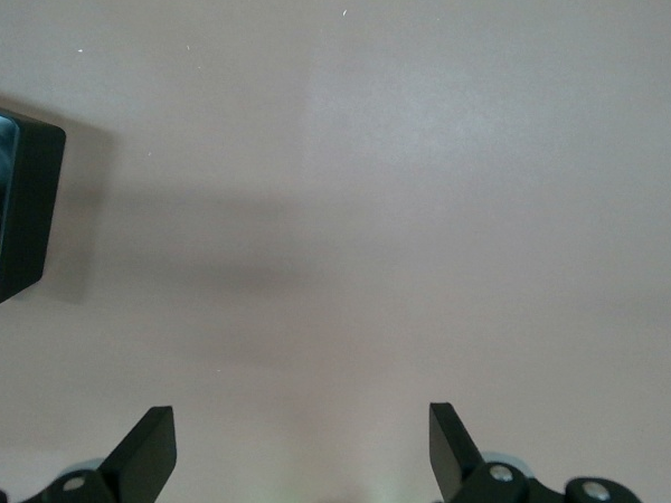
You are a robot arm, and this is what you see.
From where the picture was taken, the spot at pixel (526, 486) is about 99 mm away.
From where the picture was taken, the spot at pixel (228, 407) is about 655 mm away.
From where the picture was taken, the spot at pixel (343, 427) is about 657 mm away.
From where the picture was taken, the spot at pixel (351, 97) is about 547 mm away.
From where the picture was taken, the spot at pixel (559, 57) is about 529 mm away.
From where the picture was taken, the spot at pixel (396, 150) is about 560 mm away.
